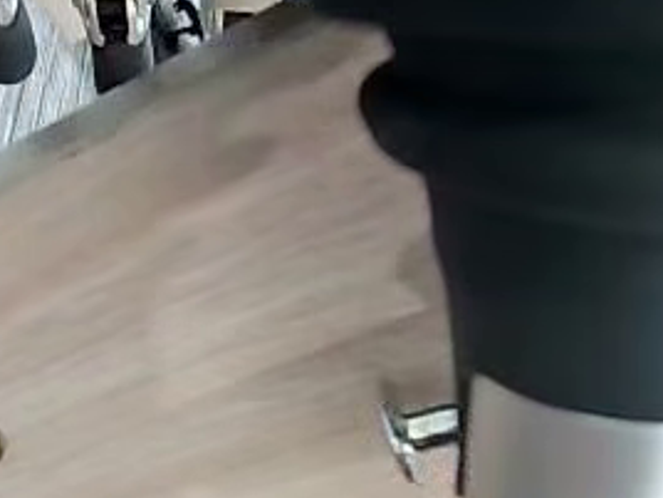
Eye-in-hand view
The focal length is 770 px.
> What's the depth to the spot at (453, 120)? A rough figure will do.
roughly 0.07 meters
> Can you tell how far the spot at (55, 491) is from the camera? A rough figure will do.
roughly 0.12 meters
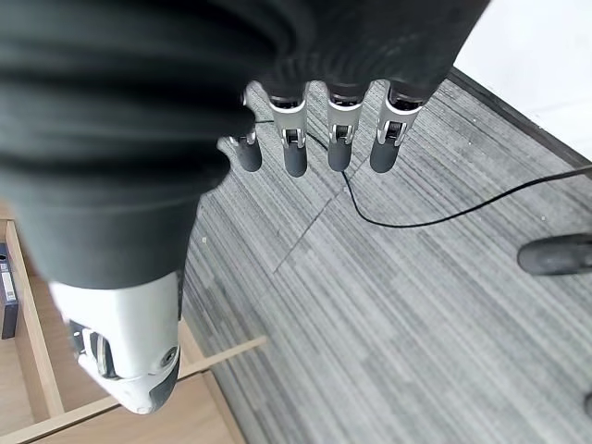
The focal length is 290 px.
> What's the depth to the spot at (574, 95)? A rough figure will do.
roughly 0.41 meters
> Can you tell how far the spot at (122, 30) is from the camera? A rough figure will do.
roughly 0.04 meters
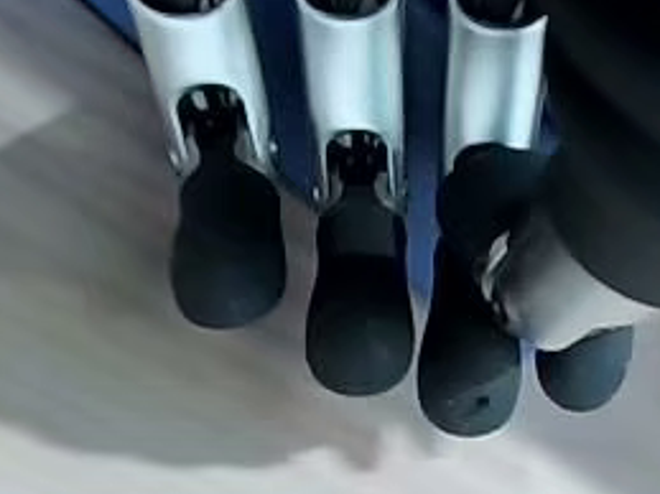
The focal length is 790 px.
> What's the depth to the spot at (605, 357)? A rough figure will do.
roughly 0.12 meters
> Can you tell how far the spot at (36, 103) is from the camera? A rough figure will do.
roughly 0.13 meters
